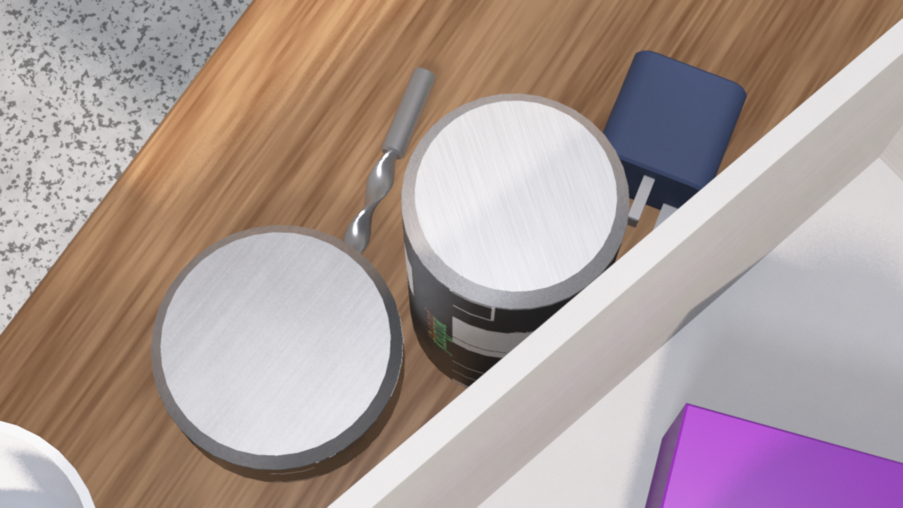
I want the one farther from the camera, the spot at (552, 132) or the can located at (279, 353).

Of the pair the spot at (552, 132) and the can located at (279, 353), the one farther out is the can located at (279, 353).

I want the one farther from the camera, the plug located at (671, 130) or the spot at (526, 185).

Of the pair the plug located at (671, 130) and the spot at (526, 185), the one farther out is the plug located at (671, 130).

How far off is the spot at (596, 389) from whoever took this picture? (in centimetres)

The camera's distance to the spot at (596, 389) comes out to 52.2 centimetres.

Depth estimate for the spot at (154, 361), please. (in centimetres)

The distance between the lens and the spot at (154, 361) is 53.1 centimetres.

Please tell me the depth of the spot at (368, 421) as seen from the camera. (in centimetres)

The camera is separated from the spot at (368, 421) by 52.5 centimetres.

what depth is the spot at (792, 457) at
(in centimetres)

The spot at (792, 457) sits 49.1 centimetres from the camera.

